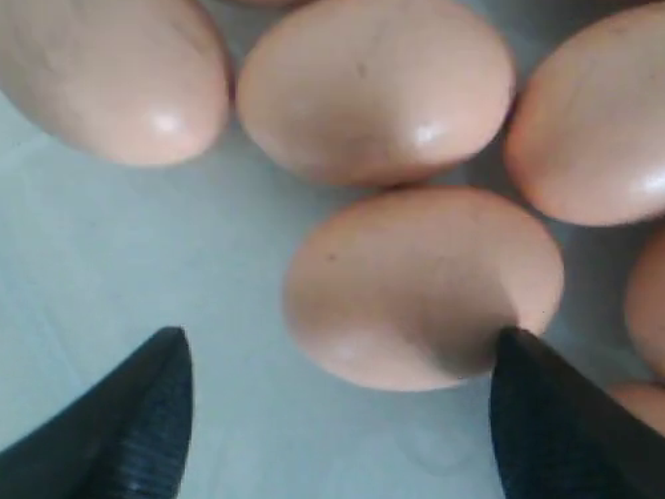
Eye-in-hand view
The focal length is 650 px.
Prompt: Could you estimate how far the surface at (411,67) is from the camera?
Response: About 11.7 cm.

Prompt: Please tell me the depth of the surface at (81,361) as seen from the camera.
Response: The camera is 17.2 cm from the surface at (81,361).

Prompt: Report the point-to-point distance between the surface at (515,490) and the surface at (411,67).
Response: My estimate is 7.4 cm.

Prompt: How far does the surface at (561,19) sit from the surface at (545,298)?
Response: Close to 7.7 cm.

